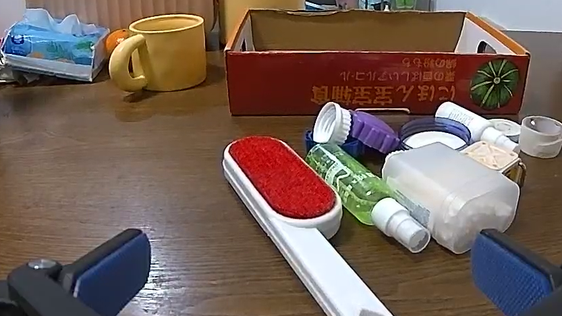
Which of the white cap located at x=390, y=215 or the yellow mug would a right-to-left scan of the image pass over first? The white cap
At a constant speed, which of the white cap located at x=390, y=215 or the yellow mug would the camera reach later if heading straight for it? The yellow mug
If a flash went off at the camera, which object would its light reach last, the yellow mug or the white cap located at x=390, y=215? The yellow mug
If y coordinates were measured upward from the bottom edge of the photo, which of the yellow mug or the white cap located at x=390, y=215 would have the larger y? The yellow mug
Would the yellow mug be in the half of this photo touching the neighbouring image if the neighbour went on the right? No
